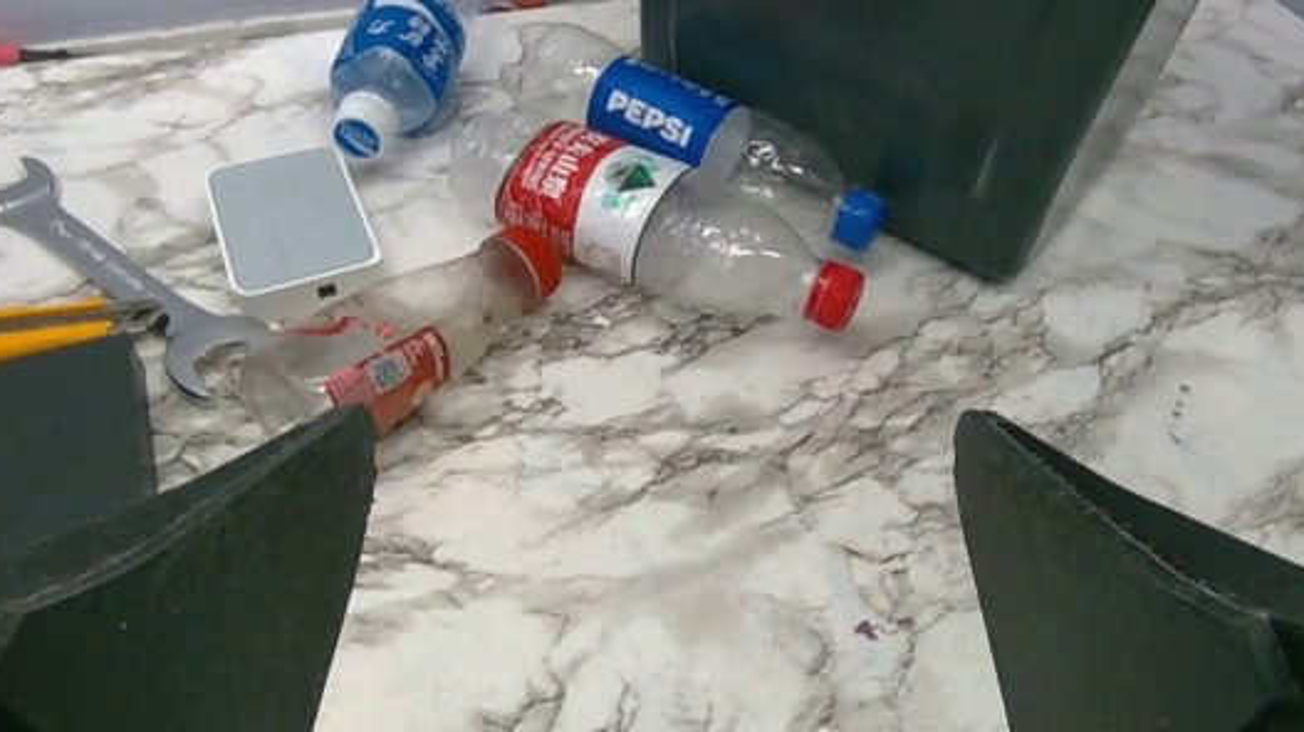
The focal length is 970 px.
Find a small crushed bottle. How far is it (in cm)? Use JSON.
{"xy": [407, 335], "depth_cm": 40.2}
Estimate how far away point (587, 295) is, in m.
0.498
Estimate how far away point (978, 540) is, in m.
0.137
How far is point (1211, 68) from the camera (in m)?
0.718
